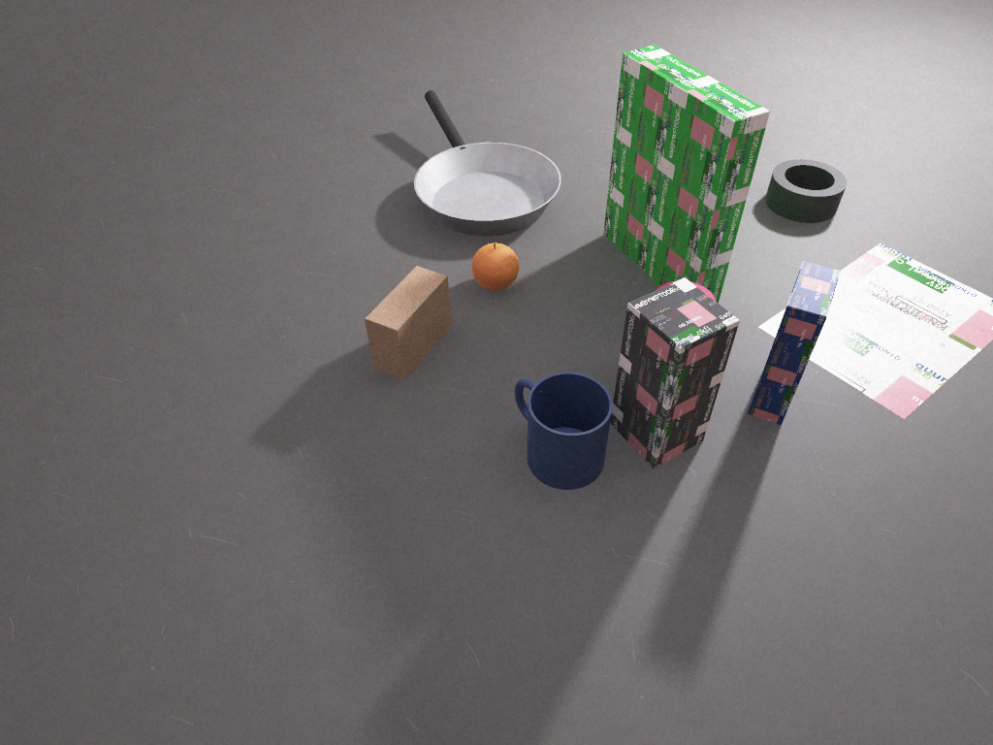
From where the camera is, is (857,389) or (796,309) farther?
(857,389)

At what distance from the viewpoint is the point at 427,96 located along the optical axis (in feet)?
4.268

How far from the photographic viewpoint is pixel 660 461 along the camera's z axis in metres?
0.790

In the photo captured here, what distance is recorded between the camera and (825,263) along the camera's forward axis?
104.3cm

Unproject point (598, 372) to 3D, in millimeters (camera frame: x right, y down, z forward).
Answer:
(131, -1, 899)

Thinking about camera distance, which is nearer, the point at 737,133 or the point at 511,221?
the point at 737,133

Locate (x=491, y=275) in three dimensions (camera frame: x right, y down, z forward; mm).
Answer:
(-7, -135, 975)

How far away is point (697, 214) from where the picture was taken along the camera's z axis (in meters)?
0.880

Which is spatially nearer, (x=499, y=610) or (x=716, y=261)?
(x=499, y=610)

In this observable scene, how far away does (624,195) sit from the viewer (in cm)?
101.4

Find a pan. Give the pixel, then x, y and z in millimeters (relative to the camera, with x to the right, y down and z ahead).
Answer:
[485,182], at (-19, -327, 1211)

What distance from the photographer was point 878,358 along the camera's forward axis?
90.5 cm

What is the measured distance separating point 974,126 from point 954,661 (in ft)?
3.618

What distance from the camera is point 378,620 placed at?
677 mm

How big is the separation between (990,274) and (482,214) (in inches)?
29.87

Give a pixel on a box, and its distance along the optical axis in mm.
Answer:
[670, 370], 684 mm

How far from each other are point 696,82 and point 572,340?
34.7 cm

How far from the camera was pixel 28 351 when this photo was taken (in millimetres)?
949

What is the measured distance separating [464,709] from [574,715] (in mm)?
96
